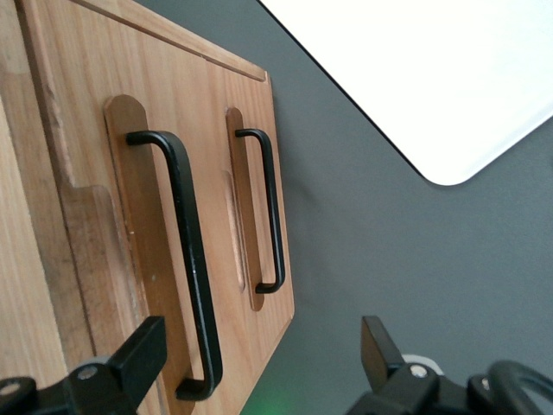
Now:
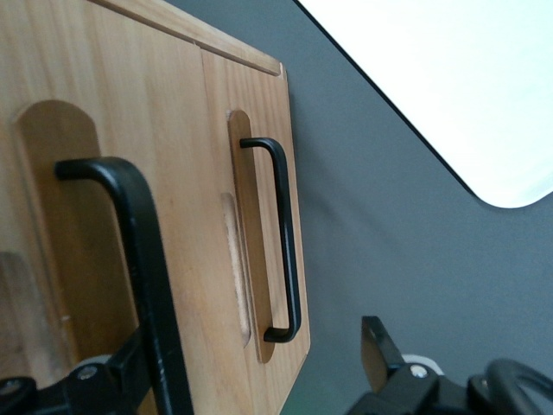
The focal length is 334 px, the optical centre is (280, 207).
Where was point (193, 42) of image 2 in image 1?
[201, 56]
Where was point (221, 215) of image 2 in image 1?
[222, 187]
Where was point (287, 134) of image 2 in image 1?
[271, 128]
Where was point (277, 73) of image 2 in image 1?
[263, 79]
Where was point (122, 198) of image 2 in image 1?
[171, 153]
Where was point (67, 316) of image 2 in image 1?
[133, 232]
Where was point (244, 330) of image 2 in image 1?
[240, 283]
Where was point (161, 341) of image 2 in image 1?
[193, 247]
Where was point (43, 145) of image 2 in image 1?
[119, 122]
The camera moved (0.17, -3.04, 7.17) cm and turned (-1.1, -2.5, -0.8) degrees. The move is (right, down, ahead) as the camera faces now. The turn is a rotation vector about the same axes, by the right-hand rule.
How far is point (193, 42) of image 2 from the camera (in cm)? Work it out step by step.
Match in image 1: (201, 56)
Lens distortion: small
With the camera's turn undone = (201, 56) rotated by (1.1, 2.5, 0.8) degrees = (218, 49)
Disparity in x = 218 - 193 = 25 px
Pixels from centre = 218 - 280 = -62 px
Depth = (focal length · move right - pixels from centre · move ahead) / disparity = (334 · 0.17 - (-62) · 7.17) / 25 = (56.78 - (-444.54)) / 25 = 501.32 / 25 = 20.1 cm
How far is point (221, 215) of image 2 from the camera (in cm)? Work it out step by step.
Match in image 1: (222, 187)
Lens distortion: small
With the camera's turn undone = (222, 187) rotated by (1.1, 2.5, 0.8) degrees = (237, 180)
Disparity in y = 180 - 215 = -35 px
Pixels from centre = 180 - 207 = -27 px
Depth = (focal length · move down - pixels from centre · move ahead) / disparity = (334 · (-3.04) - (-27) · 7.17) / (-35) = (-1015.36 - (-193.59)) / (-35) = -821.77 / (-35) = 23.5 cm
